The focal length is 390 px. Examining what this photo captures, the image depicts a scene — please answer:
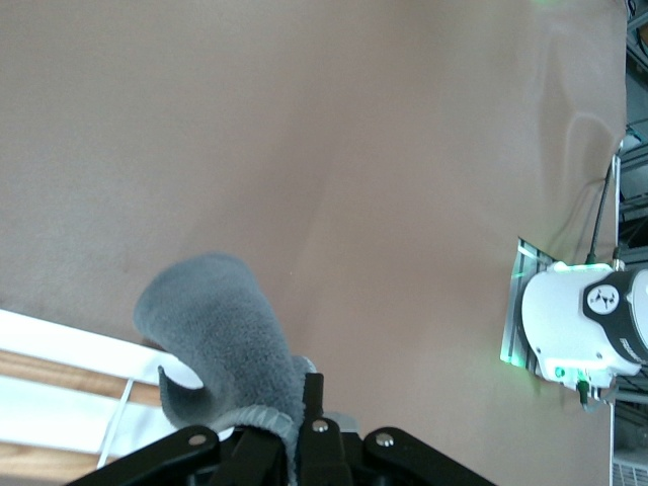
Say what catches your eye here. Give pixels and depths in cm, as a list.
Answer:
- towel (218, 334): 15.6 cm
- rod (116, 419): 32.8 cm

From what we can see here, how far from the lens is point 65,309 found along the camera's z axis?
1.084ft

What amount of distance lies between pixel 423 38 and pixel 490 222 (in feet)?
1.000

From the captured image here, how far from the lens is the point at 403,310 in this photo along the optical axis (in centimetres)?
48.6

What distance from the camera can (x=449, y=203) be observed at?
56.0cm

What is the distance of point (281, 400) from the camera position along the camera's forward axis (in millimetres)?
133

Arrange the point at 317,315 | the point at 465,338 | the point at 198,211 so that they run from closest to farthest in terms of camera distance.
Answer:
the point at 198,211, the point at 317,315, the point at 465,338

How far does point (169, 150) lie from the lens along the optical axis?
39.8cm

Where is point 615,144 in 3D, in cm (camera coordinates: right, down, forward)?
(60.2, -21.6, 81.3)

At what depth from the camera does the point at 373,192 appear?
0.503 m

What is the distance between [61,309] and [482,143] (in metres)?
0.596

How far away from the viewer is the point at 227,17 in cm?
46.0

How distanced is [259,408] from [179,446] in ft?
0.089

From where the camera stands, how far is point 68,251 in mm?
340

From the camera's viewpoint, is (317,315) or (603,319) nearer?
(317,315)

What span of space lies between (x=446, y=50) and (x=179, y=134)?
1.501 ft

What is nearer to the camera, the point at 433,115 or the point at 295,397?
the point at 295,397

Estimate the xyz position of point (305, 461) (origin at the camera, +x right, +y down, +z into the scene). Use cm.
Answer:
(-0.5, 5.3, 9.6)
